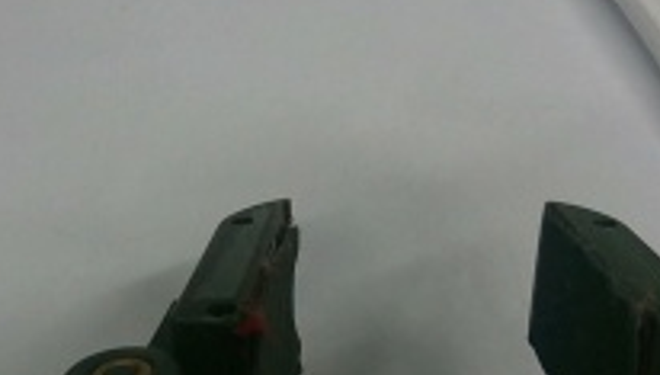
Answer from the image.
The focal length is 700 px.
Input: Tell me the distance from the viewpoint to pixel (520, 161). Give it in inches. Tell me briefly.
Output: Pixel (520, 161) has a depth from the camera of 5.8 in.
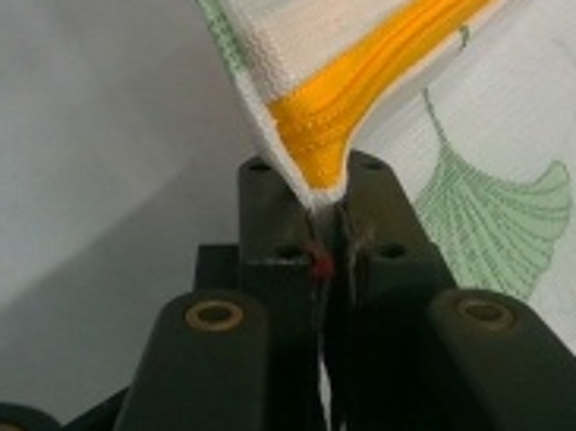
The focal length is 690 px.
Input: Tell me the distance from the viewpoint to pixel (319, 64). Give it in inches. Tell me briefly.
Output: Pixel (319, 64) has a depth from the camera of 4.4 in.
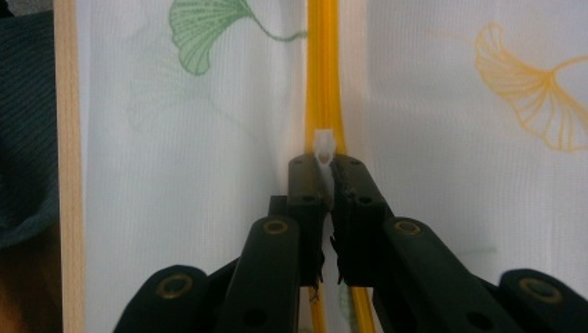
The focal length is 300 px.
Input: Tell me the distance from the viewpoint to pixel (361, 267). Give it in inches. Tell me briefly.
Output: Pixel (361, 267) has a depth from the camera of 3.1 in.
